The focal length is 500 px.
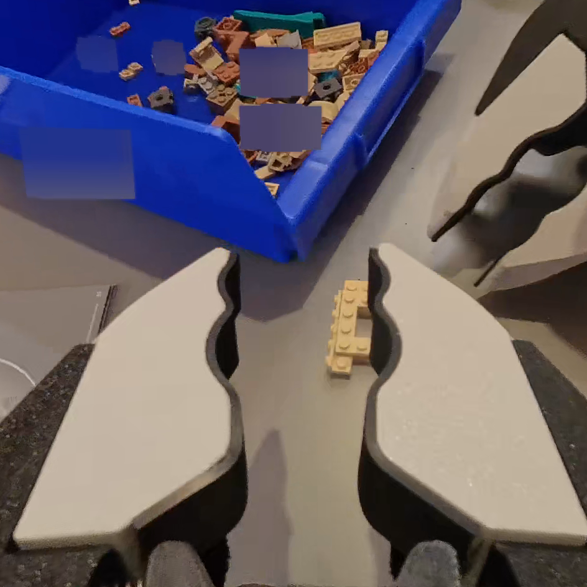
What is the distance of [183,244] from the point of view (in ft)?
0.94

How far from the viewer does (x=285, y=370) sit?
237 millimetres

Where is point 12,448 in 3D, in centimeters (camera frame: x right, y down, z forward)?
(-4.1, 2.2, 7.5)

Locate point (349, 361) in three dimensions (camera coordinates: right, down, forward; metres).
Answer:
(0.026, 0.031, 0.227)

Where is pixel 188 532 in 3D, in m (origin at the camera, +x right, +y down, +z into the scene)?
(-0.014, 0.033, 0.070)

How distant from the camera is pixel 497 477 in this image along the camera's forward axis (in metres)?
0.07

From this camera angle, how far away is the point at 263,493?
0.21 m

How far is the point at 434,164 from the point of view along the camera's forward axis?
283mm

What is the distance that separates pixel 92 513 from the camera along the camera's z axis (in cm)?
6.5

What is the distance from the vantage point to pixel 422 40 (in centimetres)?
26.4

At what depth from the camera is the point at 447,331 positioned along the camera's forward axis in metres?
0.10

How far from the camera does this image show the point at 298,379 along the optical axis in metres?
0.23
